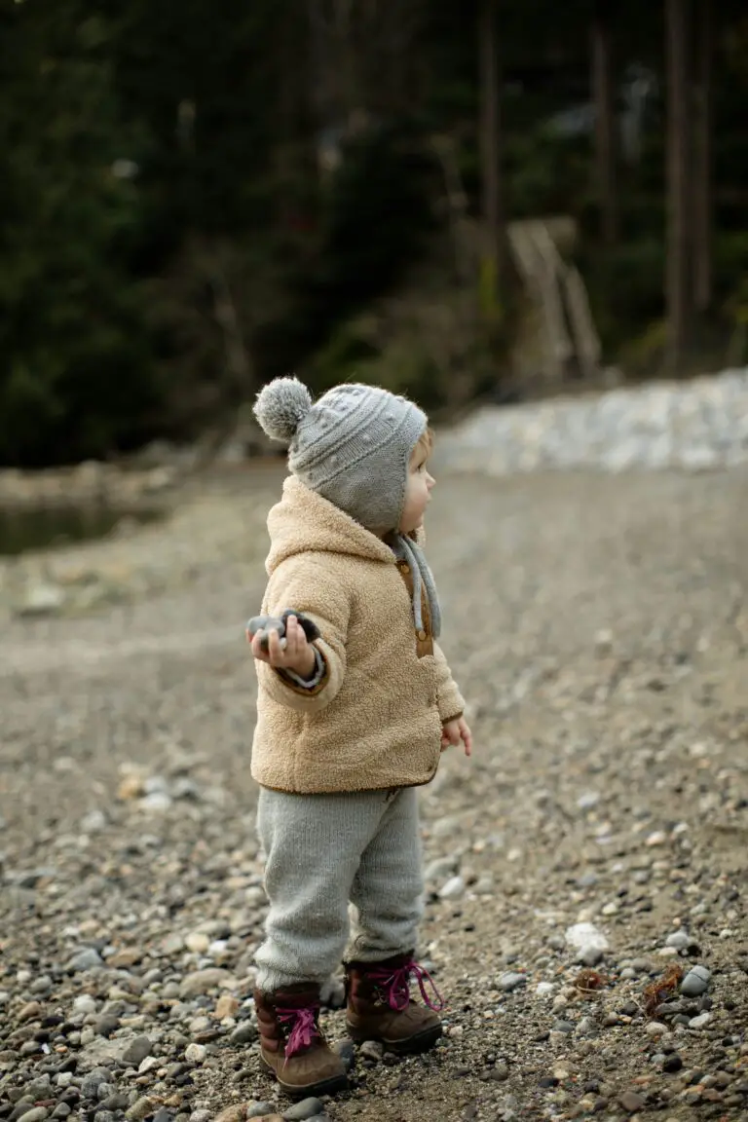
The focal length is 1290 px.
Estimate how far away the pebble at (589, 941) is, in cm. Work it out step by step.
Endpoints: (572, 925), (594, 965)
Real size: about 12.6 cm
Size in pixels = sqrt((594 - 572)^2 + (965 - 925)^2) = 46 px
Distance from the camera = focal length * real size / size in pixels = 1290 * 12.6 / 46 = 353.3 cm
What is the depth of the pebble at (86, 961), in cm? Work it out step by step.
Endpoints: (65, 967), (100, 956)
Real size: about 11.0 cm
Size in pixels = sqrt((100 - 65)^2 + (967 - 956)^2) = 37 px
Distance from the camera = focal length * real size / size in pixels = 1290 * 11.0 / 37 = 383.5 cm
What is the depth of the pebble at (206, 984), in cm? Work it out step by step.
Endpoints: (179, 991), (228, 973)
Real size: about 15.3 cm
Size in pixels = sqrt((228 - 179)^2 + (991 - 973)^2) = 52 px
Distance from the camera = focal length * real size / size in pixels = 1290 * 15.3 / 52 = 379.6 cm
